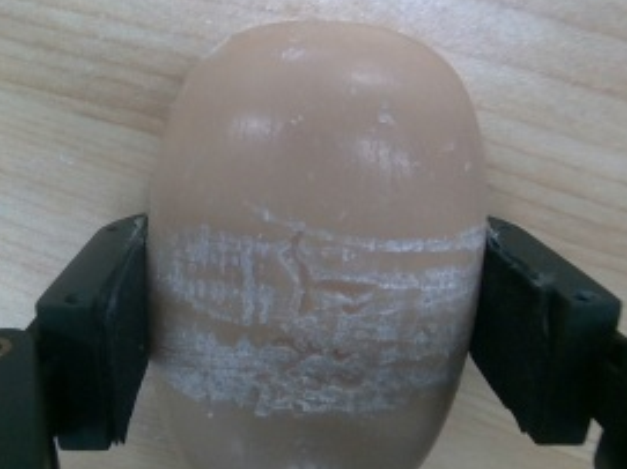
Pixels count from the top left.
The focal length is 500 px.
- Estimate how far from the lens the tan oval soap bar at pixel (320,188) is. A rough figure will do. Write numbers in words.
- six centimetres
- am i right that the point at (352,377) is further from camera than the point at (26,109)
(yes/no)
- no
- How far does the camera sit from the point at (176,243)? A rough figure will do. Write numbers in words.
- seven centimetres
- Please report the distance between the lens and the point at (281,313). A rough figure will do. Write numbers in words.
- seven centimetres
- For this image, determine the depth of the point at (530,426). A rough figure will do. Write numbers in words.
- eight centimetres
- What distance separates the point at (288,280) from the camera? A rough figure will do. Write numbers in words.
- seven centimetres
